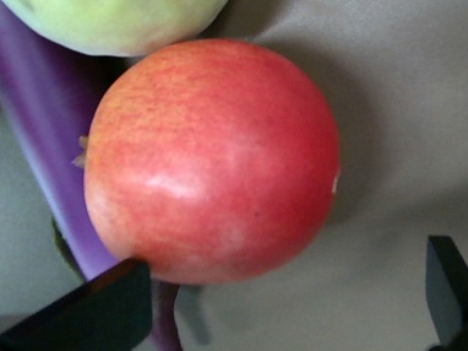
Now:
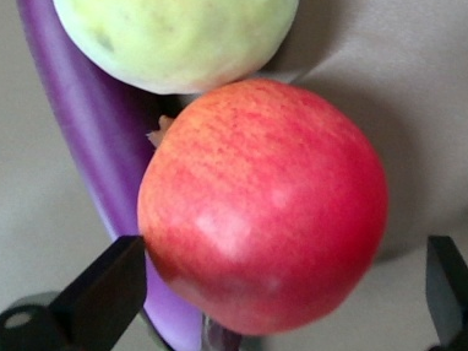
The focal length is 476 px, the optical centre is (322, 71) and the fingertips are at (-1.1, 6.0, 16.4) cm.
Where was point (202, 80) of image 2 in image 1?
[132, 46]
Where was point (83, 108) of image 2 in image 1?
[17, 58]
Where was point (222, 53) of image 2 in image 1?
[151, 21]
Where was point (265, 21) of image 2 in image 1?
out of view
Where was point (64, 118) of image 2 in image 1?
out of view
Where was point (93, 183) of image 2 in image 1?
[29, 136]
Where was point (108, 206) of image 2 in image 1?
[46, 159]
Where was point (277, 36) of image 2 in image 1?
[214, 5]
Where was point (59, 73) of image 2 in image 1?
out of view
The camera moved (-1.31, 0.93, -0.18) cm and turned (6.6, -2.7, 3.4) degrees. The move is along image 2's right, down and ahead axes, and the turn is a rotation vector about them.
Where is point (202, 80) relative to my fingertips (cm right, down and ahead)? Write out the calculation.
In image 1: (132, 46)
Lens distortion: small
Corrected for the turn = (132, 46) rotated by (-6.6, 2.7, -3.4) degrees = (158, 111)
Shift in x = 158 - 202 = -44 px
Pixels from centre = 158 - 322 = -164 px
Depth = (focal length * move right - pixels from centre * move ahead) / shift = (476 * (-1.31) - (-164) * (-0.18)) / (-44) = (-623.56 - 29.52) / (-44) = -653.08 / (-44) = 14.8 cm
Right of the camera = (x - centre x) * depth / focal length = (202 - 322) * 14.8 / 476 = -3.7 cm
Down from the camera = (y - centre y) * depth / focal length = (80 - 71) * 14.8 / 476 = 0.3 cm
Offset = (right, down, depth) - fingertips = (-3.7, 0.3, 14.8) - (-1.1, 6.0, 16.4) = (-2.6, -5.7, -1.6) cm
Would the fingertips close on that exact spot? no
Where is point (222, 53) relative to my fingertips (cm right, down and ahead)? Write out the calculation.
In image 1: (151, 21)
Lens distortion: small
Corrected for the turn = (151, 21) rotated by (-6.6, 2.7, -3.4) degrees = (176, 86)
Shift in x = 176 - 222 = -46 px
Pixels from centre = 176 - 322 = -146 px
Depth = (focal length * move right - pixels from centre * move ahead) / shift = (476 * (-1.31) - (-146) * (-0.18)) / (-46) = (-623.56 - 26.28) / (-46) = -649.84 / (-46) = 14.1 cm
Right of the camera = (x - centre x) * depth / focal length = (222 - 322) * 14.1 / 476 = -3.0 cm
Down from the camera = (y - centre y) * depth / focal length = (53 - 71) * 14.1 / 476 = -0.5 cm
Offset = (right, down, depth) - fingertips = (-3.0, -0.5, 14.1) - (-1.1, 6.0, 16.4) = (-1.9, -6.5, -2.3) cm
Would the fingertips close on that exact spot? no
